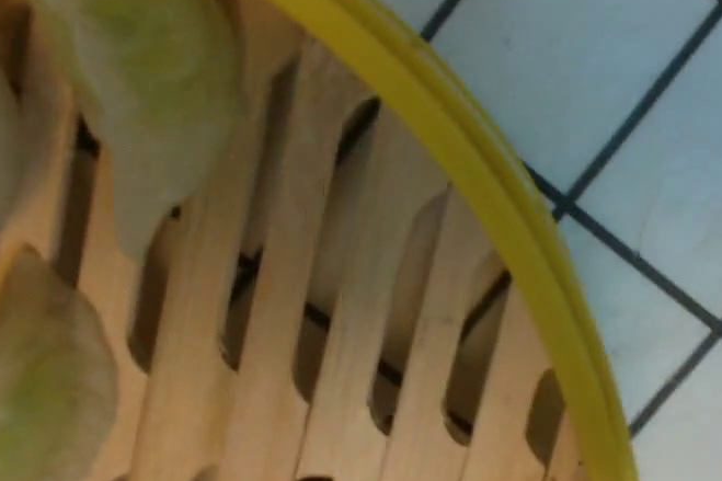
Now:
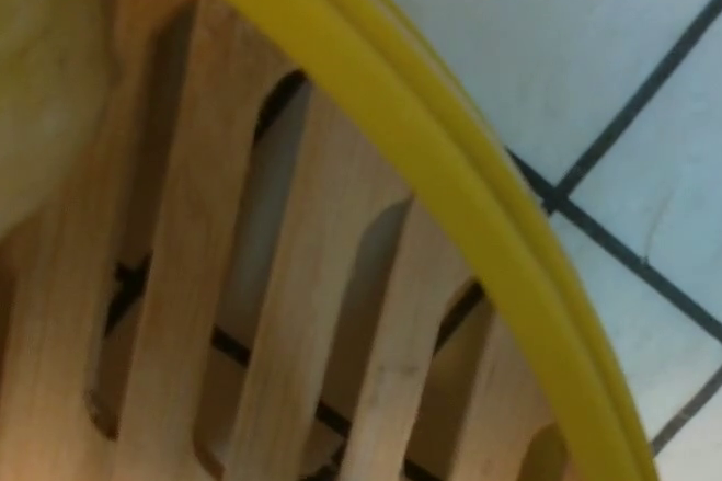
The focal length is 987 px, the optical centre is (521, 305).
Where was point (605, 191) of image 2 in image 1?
[603, 198]
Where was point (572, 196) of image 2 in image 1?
[578, 202]
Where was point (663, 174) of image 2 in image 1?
[648, 186]
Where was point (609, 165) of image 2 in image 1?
[606, 179]
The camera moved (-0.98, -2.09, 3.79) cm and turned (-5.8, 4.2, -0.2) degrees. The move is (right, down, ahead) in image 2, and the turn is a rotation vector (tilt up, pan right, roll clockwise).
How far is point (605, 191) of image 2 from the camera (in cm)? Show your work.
In image 1: (603, 198)
Lens distortion: small
Without the rotation = (603, 198) rotated by (5.8, -4.2, 0.2) degrees = (532, 96)
Shift in y = 96 - 191 = -95 px
Pixels from centre = 96 - 305 = -209 px
Depth = (focal length * move down - pixels from centre * move ahead) / shift = (987 * (-2.09) - (-209) * 3.79) / (-95) = (-2062.83 - (-792.11)) / (-95) = -1270.72 / (-95) = 13.4 cm
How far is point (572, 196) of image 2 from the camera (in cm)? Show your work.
In image 1: (578, 202)
Lens distortion: small
Without the rotation = (578, 202) rotated by (5.8, -4.2, 0.2) degrees = (506, 100)
Shift in y = 100 - 196 = -96 px
Pixels from centre = 100 - 305 = -205 px
Depth = (focal length * move down - pixels from centre * move ahead) / shift = (987 * (-2.09) - (-205) * 3.79) / (-96) = (-2062.83 - (-776.95)) / (-96) = -1285.88 / (-96) = 13.4 cm
